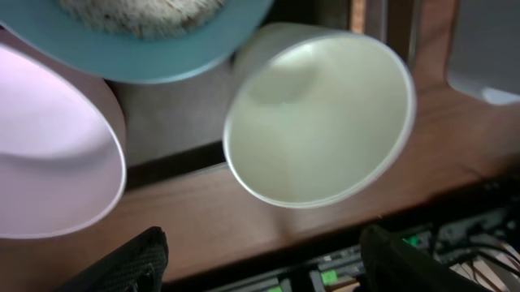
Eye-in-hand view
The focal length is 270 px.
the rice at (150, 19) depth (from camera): 13.1 centimetres
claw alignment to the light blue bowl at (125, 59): Left by 6.3 centimetres, up by 5.5 centimetres
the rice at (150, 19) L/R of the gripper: Left
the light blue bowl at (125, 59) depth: 12.2 centimetres
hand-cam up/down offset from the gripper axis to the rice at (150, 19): Up by 7.2 centimetres
